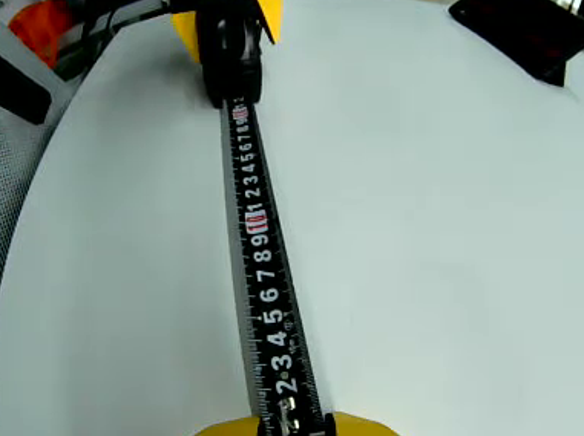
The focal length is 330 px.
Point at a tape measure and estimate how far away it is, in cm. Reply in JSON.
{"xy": [284, 395], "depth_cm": 11.7}
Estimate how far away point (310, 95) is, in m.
0.23
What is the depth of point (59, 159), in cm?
21.3
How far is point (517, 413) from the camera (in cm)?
12.3
